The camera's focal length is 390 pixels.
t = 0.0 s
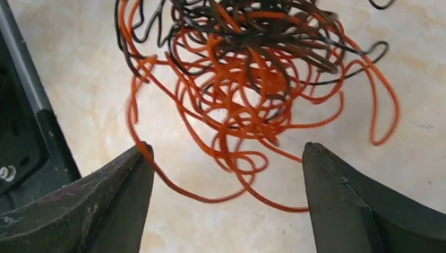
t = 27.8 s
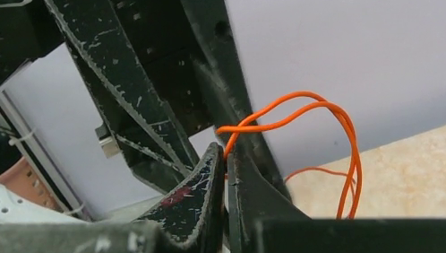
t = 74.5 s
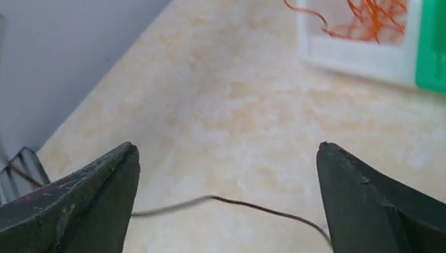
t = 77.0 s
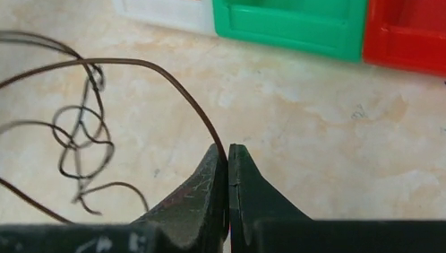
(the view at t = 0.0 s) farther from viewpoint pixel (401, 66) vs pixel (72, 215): pixel (401, 66)
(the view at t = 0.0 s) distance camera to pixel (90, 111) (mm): 336
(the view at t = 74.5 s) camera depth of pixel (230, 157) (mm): 395
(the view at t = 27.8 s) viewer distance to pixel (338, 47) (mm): 619
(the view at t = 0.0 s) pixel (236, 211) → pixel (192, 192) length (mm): 37
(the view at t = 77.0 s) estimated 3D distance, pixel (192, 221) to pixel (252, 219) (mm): 12
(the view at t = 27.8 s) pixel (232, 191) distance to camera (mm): 97
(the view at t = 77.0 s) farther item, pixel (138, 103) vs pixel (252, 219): pixel (138, 103)
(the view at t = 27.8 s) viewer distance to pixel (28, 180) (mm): 692
